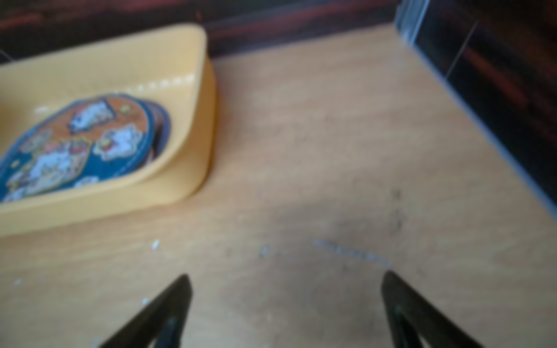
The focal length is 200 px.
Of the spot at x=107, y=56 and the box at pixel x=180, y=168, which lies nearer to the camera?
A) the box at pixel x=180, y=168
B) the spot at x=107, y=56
A) the box at pixel x=180, y=168
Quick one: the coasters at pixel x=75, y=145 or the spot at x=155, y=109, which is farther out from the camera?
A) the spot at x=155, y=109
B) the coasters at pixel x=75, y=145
A) the spot at x=155, y=109
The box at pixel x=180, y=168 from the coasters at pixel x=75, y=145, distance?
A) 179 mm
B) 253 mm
A) 179 mm
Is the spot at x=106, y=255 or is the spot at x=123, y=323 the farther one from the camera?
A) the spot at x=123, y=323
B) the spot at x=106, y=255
B) the spot at x=106, y=255
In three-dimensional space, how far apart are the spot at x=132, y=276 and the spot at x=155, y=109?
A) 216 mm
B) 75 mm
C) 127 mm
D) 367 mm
A) 216 mm
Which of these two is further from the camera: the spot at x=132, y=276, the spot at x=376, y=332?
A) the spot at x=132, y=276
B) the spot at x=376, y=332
A) the spot at x=132, y=276
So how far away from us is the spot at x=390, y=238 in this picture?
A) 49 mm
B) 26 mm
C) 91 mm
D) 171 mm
D) 171 mm
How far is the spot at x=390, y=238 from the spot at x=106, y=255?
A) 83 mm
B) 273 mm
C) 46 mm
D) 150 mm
B) 273 mm
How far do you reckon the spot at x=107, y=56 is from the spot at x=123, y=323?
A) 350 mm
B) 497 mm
A) 350 mm
